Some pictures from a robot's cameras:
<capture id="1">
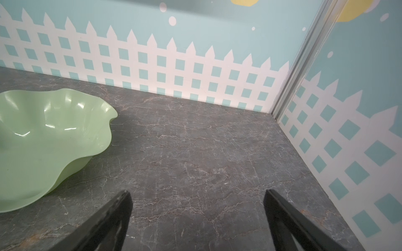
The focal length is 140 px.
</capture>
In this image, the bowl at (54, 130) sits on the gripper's left.
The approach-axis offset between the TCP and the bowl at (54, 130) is seventeen centimetres.
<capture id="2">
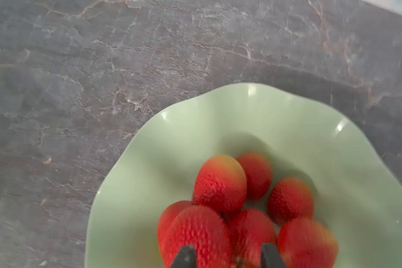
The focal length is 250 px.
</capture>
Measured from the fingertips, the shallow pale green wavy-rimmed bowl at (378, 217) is thirteen centimetres away.
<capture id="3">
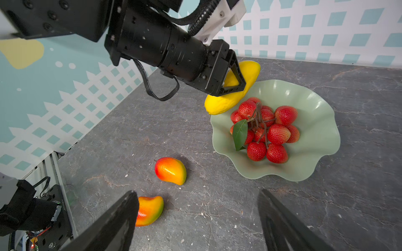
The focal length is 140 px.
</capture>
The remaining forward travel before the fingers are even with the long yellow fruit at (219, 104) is nineteen centimetres.
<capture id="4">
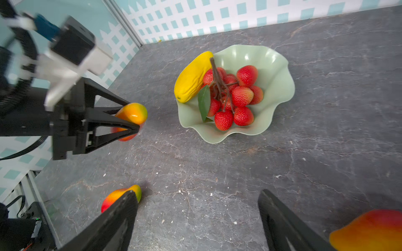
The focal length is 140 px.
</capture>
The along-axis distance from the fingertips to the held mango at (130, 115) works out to fifteen centimetres.
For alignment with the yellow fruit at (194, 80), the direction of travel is left.
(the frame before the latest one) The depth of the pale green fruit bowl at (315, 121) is twenty-seven centimetres.
